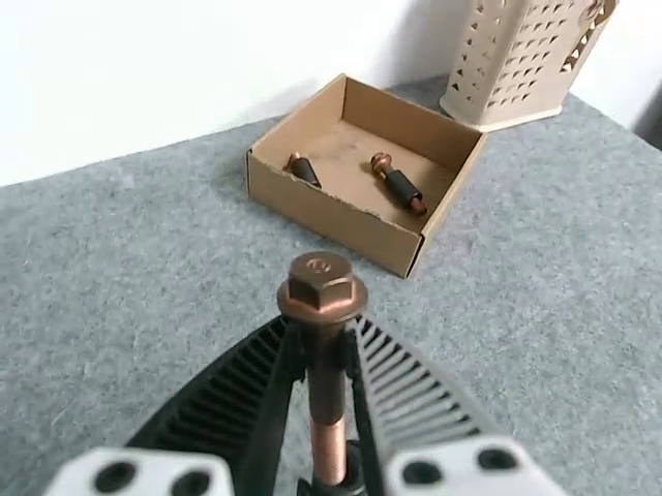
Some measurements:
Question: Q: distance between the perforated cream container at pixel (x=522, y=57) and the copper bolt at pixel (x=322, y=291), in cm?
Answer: 43.8cm

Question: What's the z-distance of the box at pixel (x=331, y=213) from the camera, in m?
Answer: 0.353m

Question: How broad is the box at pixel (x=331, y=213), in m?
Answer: 0.153m

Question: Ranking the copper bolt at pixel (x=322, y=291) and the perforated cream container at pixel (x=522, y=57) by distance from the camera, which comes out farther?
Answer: the perforated cream container

